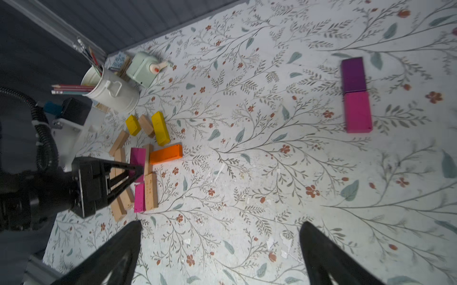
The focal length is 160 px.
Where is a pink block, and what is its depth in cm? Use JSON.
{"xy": [357, 111], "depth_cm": 25.0}
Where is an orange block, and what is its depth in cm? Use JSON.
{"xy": [170, 153], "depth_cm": 38.2}
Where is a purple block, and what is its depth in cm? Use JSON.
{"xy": [353, 71], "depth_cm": 26.9}
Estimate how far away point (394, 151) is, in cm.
23.0
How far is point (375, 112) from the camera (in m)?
0.252
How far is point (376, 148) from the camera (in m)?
0.239
